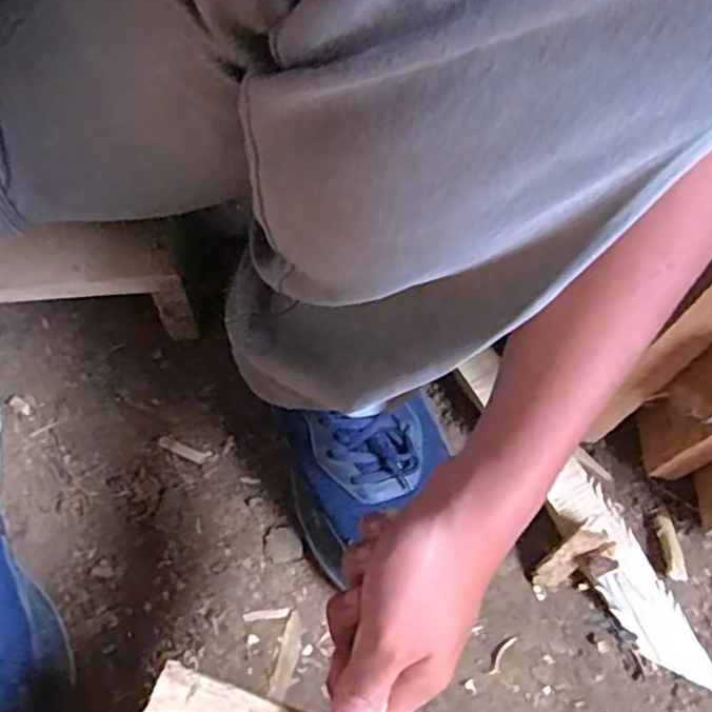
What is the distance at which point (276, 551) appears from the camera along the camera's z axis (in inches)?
19.21

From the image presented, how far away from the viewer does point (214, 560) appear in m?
0.484

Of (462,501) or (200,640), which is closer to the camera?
(462,501)

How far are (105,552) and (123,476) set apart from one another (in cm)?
5.4

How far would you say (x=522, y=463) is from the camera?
0.281m

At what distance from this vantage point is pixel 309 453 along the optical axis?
0.459 meters

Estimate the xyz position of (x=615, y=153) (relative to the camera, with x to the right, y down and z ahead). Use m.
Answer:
(0.055, -0.042, 0.149)

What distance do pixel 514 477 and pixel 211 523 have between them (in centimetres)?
27.9

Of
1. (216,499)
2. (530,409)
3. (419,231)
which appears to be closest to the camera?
(419,231)

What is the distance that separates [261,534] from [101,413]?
0.153m

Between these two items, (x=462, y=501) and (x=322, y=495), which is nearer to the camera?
(x=462, y=501)

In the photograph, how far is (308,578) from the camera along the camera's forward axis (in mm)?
481

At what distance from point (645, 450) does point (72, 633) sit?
0.420 m

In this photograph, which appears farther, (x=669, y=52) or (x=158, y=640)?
(x=158, y=640)

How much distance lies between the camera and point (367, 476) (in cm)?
45.0

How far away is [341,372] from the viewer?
12.62 inches

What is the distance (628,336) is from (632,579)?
0.262 meters

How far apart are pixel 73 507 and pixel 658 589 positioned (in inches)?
16.05

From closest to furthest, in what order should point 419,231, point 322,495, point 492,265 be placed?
point 419,231 → point 492,265 → point 322,495

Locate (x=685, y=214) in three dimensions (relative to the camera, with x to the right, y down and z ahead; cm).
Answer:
(12.0, -5.1, 25.6)

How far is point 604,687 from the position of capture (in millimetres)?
455

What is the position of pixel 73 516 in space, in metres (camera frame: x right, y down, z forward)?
(-0.197, 0.113, 0.494)

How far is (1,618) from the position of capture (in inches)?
16.22
